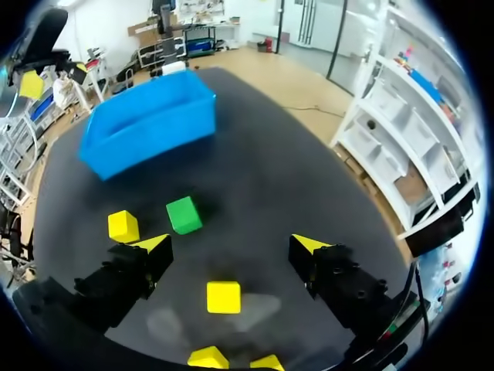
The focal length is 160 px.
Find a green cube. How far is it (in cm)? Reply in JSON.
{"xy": [183, 215], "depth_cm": 16.0}
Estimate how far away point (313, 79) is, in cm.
202.7
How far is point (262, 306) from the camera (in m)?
0.132
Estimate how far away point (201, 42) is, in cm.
240.5
